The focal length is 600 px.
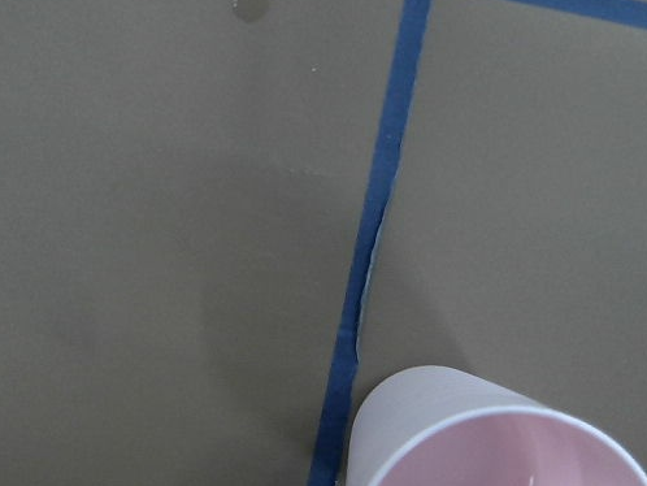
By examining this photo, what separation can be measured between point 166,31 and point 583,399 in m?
0.203

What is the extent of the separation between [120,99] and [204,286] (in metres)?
0.075

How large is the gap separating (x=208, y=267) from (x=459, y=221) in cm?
9.3

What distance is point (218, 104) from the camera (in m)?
0.217

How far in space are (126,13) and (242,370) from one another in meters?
0.137

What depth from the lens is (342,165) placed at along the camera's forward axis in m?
0.220

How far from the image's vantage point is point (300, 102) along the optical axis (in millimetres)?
219

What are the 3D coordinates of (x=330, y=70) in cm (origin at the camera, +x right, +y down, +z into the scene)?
(0.3, -6.3, 21.9)

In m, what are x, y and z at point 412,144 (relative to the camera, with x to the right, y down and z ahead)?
(0.033, -0.036, 0.222)

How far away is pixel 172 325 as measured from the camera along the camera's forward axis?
21.9cm

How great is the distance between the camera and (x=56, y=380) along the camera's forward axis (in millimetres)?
217

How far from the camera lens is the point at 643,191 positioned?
22.6 centimetres

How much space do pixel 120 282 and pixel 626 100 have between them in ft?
0.647

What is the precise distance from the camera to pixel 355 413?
223 millimetres

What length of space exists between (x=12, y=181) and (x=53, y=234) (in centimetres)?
2.4

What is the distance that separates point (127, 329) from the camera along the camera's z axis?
21.8 centimetres

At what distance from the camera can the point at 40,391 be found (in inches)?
8.55

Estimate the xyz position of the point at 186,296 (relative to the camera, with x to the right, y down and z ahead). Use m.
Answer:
(-0.050, 0.020, 0.219)
